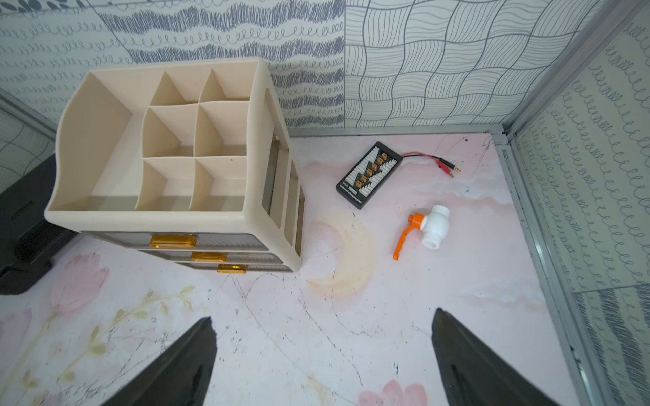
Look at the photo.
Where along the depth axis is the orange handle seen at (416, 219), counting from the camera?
0.420 m
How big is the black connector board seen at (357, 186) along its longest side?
0.144 m
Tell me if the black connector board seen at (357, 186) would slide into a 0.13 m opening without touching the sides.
yes
